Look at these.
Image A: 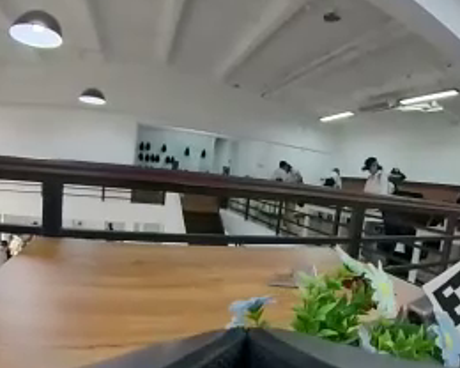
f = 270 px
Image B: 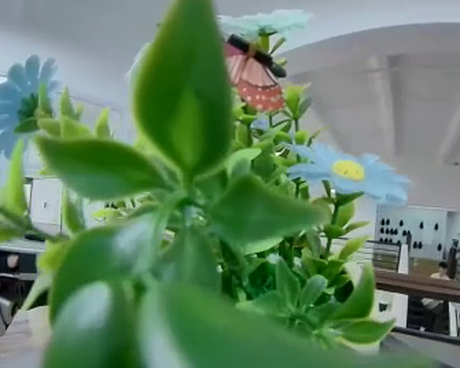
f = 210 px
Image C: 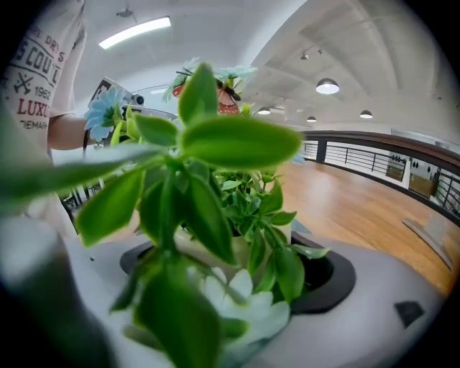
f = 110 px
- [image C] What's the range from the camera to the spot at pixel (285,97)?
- ~4.14 meters
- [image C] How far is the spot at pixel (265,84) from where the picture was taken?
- ~3.53 meters
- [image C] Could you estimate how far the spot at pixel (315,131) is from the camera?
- ~0.65 meters
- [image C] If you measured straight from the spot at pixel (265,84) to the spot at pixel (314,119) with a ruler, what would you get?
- ~3.31 meters
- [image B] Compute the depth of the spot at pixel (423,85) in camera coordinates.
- ~2.54 meters
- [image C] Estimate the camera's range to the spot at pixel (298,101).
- ~4.17 meters
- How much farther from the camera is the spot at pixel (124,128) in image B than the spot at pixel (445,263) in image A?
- 0.89 meters
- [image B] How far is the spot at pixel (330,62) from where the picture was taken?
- ~1.13 meters
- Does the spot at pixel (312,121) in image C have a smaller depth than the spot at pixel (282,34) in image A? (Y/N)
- N
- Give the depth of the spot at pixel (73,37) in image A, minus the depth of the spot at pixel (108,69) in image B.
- 2.11 meters
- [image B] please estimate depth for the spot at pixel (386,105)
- ~3.37 meters
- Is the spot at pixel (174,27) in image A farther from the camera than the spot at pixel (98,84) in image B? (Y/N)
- Y
